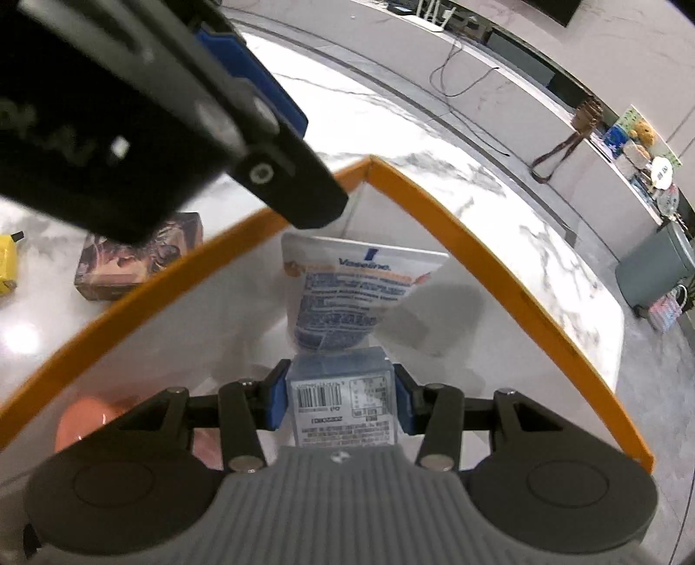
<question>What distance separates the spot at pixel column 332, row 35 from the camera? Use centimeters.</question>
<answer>Roughly 146.1 centimeters.</answer>
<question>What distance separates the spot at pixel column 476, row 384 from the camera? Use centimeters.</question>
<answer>Roughly 20.2 centimeters.</answer>
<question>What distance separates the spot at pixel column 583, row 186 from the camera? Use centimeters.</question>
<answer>Roughly 113.9 centimeters.</answer>
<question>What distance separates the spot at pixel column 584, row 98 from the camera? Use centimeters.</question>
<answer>Roughly 104.9 centimeters.</answer>
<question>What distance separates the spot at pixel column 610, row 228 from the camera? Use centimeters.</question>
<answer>Roughly 113.5 centimeters.</answer>
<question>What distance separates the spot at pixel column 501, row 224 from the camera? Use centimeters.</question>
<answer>Roughly 36.0 centimeters.</answer>
